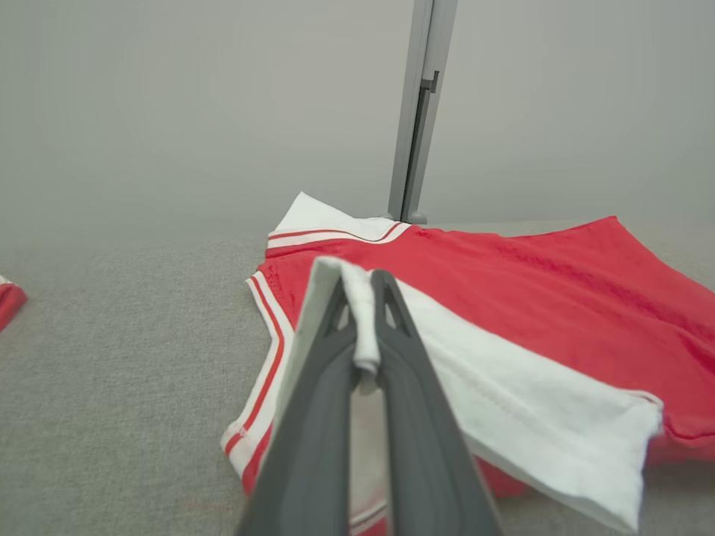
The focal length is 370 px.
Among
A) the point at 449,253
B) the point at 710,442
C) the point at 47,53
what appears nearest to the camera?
the point at 710,442

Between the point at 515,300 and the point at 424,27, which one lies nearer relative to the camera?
the point at 515,300

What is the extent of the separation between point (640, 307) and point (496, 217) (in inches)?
20.23

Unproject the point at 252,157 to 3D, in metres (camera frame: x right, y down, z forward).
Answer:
(-0.174, -0.185, 0.613)

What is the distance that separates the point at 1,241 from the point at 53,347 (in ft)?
1.795

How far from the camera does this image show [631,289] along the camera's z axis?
11.89 inches

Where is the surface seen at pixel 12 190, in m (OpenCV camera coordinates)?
(-0.540, -0.122, 0.568)

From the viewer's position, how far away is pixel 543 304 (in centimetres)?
28.9

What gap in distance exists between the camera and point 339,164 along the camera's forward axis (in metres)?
0.648

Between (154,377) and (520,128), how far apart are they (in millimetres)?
707

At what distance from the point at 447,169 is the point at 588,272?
1.404 feet

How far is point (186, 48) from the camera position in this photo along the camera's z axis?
1.670ft

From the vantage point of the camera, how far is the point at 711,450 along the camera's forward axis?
18.4 centimetres

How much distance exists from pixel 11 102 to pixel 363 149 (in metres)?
0.518

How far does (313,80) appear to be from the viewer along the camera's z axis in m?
0.564

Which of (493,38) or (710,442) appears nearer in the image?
(710,442)

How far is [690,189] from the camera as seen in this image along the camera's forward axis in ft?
2.721

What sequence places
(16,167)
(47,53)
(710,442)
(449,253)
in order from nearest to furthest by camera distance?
(710,442)
(449,253)
(47,53)
(16,167)

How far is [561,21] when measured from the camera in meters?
0.575

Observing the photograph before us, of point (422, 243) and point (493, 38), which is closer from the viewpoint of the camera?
point (422, 243)

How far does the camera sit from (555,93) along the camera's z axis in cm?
64.4

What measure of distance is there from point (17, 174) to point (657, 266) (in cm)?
85.9

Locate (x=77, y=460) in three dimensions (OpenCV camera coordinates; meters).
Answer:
(-0.136, 0.094, 0.179)
